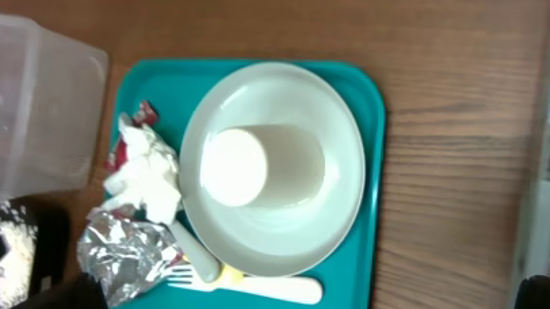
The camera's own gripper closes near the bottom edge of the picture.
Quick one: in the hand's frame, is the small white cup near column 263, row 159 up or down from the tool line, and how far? 7.1 centimeters down.
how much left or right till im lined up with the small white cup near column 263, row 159 3.3 centimeters to the left.
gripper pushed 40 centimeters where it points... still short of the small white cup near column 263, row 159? No.
